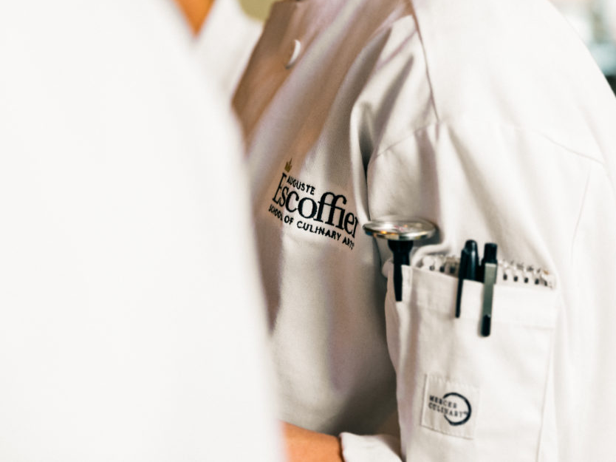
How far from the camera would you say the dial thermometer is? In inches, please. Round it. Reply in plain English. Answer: About 23 inches.
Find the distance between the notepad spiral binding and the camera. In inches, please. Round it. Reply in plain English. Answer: 23 inches from the camera.
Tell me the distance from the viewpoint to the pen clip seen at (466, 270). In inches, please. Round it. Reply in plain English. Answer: Maybe 23 inches.
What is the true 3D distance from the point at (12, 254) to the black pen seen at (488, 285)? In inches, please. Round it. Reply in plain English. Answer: 13 inches
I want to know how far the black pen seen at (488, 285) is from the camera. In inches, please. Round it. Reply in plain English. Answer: Estimated at 23 inches.
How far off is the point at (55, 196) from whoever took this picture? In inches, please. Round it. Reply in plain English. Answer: I'd estimate 12 inches.
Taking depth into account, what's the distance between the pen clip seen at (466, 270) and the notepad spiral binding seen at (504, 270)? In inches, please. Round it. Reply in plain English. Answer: I'd say 1 inch.
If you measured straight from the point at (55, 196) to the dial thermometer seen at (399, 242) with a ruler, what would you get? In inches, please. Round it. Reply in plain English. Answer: Roughly 12 inches.
